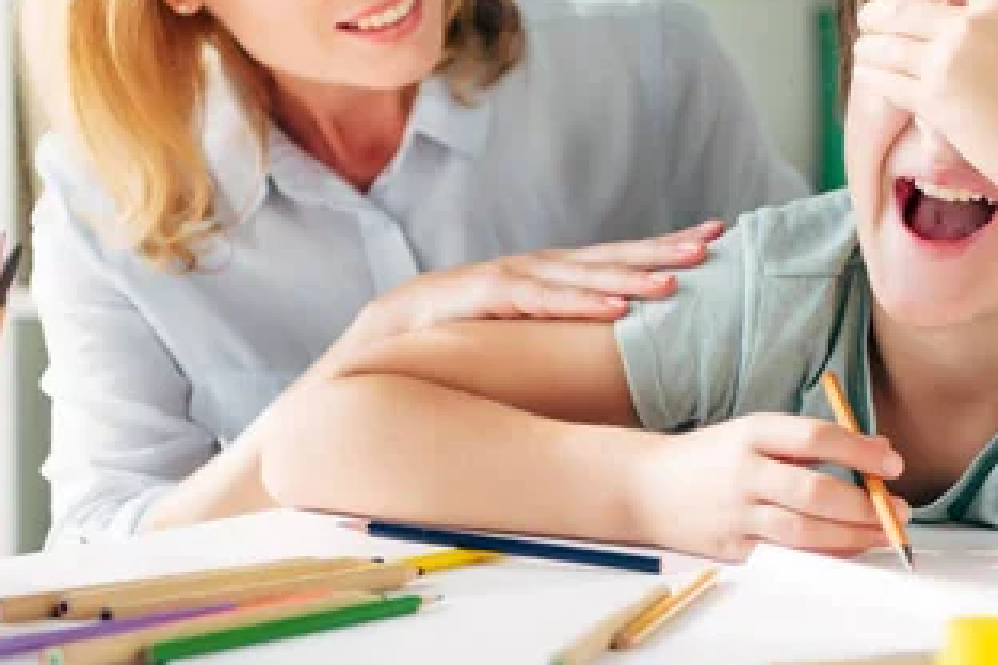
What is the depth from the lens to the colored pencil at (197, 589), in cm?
95.9
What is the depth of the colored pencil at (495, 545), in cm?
108.9
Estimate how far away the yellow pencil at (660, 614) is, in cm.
91.9
